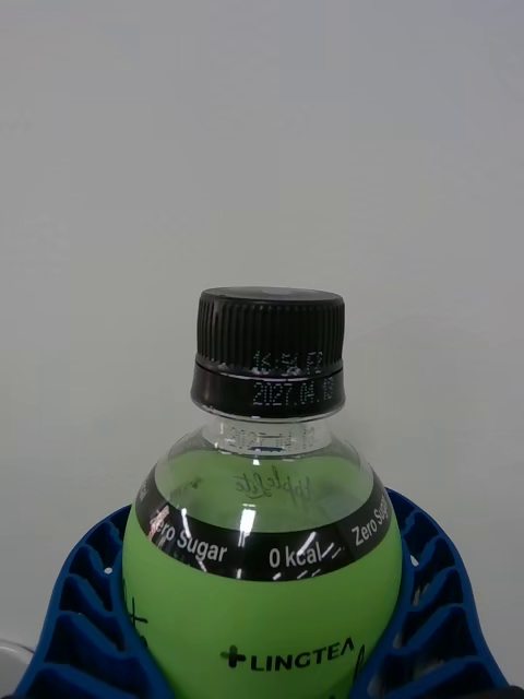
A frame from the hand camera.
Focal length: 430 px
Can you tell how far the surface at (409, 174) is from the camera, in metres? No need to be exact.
0.22 metres

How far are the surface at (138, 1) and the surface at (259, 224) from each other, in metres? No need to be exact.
0.14 metres

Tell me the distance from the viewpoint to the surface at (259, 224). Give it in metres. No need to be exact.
0.23 metres

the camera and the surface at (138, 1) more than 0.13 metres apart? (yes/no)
Yes

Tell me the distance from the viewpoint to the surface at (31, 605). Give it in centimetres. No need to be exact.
26 centimetres

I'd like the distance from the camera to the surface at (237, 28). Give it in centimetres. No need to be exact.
23 centimetres

